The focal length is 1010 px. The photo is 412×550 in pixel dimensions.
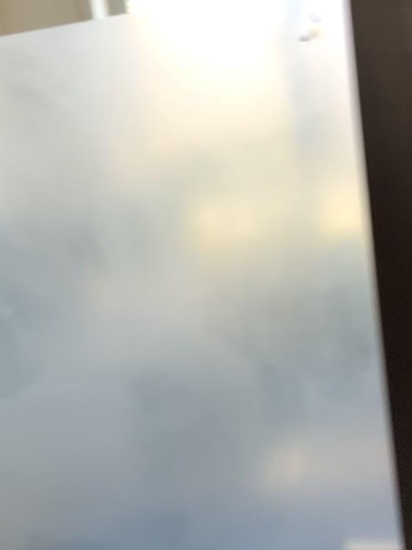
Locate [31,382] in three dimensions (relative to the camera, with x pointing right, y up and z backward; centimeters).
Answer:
(-22, -14, -129)

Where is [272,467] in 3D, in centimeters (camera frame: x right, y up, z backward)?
(8, -24, -126)

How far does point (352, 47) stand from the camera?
114 centimetres

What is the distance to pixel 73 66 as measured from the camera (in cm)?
120

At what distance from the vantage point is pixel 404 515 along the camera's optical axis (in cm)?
123

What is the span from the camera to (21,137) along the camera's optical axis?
1229 millimetres

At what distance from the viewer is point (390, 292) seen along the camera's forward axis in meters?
1.18

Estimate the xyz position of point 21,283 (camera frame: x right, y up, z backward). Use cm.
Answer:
(-23, -1, -126)

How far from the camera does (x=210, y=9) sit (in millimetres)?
1175

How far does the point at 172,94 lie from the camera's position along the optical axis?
1.20 metres

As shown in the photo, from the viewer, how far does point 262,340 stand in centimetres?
123

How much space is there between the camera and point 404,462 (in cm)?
122
